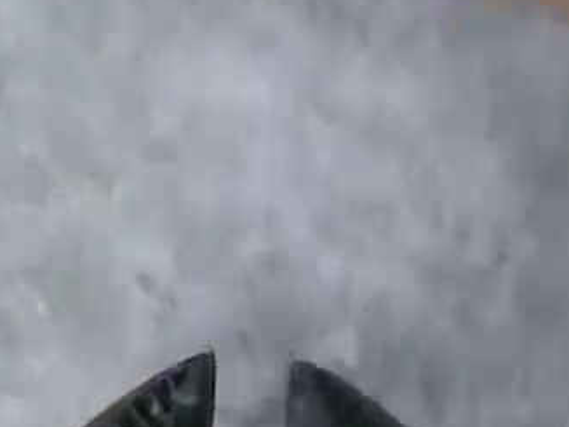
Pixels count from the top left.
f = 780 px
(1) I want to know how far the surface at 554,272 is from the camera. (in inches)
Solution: Estimated at 6.5 in.
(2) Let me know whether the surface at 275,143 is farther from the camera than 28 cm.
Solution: No
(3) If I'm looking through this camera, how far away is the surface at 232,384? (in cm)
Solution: The surface at 232,384 sits about 15.2 cm away.
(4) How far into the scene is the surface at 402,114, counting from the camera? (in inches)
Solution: About 6.7 in.
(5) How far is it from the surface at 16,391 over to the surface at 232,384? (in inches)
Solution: 1.6 in
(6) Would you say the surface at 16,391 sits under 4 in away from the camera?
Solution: No
